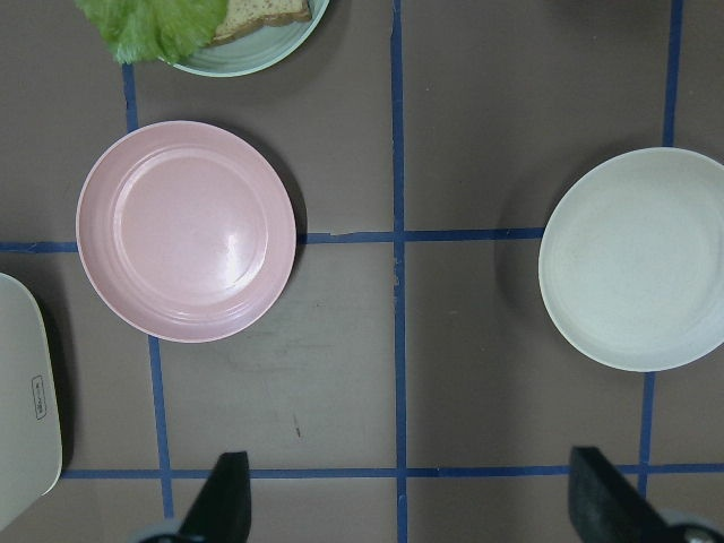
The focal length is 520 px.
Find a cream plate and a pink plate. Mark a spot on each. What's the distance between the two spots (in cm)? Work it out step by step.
Cream plate: pixel (636, 258), depth ~ 47.8 cm
Pink plate: pixel (187, 232), depth ~ 49.3 cm
Gap in the image plane ~ 41.5 cm
Depth gap = 49.3 - 47.8 = 1.5 cm
Total distance = sqrt(gap in the image plane**2 + depth gap**2) = sqrt(41.5**2 + 1.5**2) = 41.5 cm
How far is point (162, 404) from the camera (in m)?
0.526
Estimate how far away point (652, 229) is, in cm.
47.3
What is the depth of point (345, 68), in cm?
46.6
